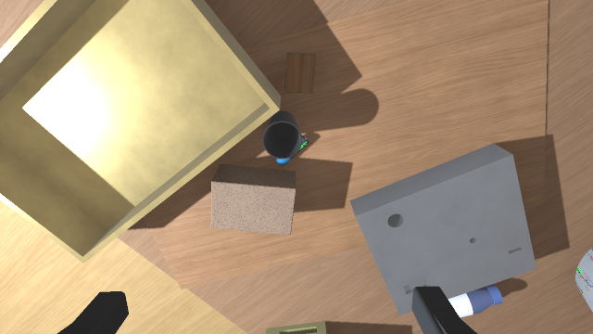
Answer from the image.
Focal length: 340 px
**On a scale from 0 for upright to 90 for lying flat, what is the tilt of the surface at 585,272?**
16 degrees.

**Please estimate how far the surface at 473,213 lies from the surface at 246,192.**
31.1 cm.

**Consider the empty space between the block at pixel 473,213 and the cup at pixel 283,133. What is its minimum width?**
13.3 cm.

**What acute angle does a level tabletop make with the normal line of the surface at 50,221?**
0 degrees.

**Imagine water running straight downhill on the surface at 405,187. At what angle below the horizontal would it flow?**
90 degrees.

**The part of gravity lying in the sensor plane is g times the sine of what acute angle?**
23 degrees.

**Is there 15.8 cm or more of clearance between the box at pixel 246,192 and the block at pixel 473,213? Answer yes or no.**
No.

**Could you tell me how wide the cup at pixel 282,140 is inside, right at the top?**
4.3 cm.

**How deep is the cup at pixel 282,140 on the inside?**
6.5 cm.

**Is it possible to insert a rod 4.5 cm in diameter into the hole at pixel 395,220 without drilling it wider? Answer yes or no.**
No.

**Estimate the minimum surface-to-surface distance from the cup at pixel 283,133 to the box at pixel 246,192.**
4.5 cm.

